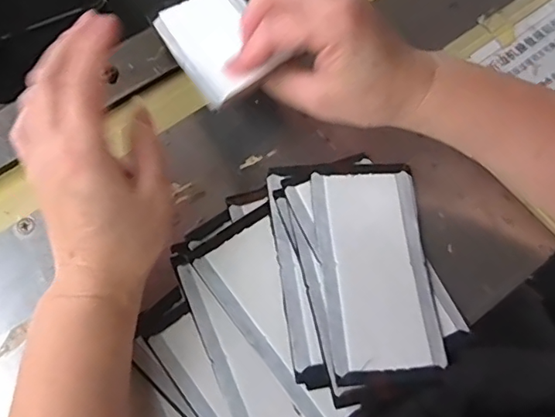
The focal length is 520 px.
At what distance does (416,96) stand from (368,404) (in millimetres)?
186

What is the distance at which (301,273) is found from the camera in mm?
335

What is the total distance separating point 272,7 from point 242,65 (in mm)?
38

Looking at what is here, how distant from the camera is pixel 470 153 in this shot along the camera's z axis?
0.34 metres

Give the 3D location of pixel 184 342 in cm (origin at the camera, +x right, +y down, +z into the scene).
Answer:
(-5.7, 8.3, 32.4)

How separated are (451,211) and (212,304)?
7.09 inches

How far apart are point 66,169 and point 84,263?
50mm

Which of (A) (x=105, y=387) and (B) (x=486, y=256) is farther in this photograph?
(B) (x=486, y=256)

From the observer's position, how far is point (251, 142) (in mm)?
392

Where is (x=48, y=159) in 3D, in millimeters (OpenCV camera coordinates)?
(-121, -26, 279)

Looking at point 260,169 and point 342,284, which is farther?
point 260,169

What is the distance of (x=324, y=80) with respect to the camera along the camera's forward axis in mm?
309

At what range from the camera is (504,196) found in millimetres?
367

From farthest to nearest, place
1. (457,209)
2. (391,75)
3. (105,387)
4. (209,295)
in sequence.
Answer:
(457,209), (209,295), (391,75), (105,387)

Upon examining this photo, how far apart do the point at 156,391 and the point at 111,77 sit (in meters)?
0.23

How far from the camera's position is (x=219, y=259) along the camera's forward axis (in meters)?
0.34

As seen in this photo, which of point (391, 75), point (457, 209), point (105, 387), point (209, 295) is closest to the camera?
point (105, 387)

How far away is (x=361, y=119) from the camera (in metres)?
0.32

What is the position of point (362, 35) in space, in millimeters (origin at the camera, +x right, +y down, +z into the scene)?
(48, -97, 288)

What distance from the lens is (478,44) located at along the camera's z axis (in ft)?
1.37

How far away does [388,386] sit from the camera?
11.96 inches

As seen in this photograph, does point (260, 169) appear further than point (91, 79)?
Yes

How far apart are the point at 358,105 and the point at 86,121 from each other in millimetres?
156
